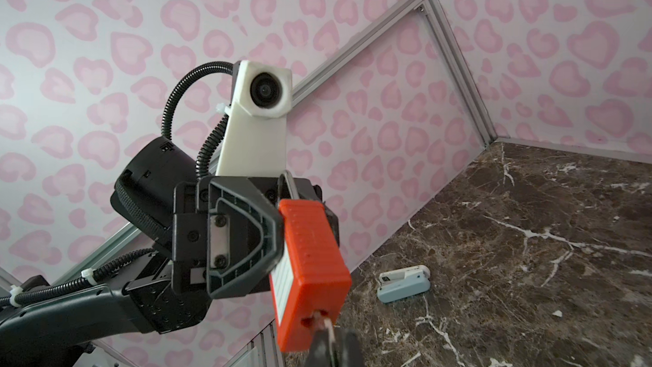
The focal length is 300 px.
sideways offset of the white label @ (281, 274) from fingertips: left by 1.9 cm
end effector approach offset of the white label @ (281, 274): 3.3 cm
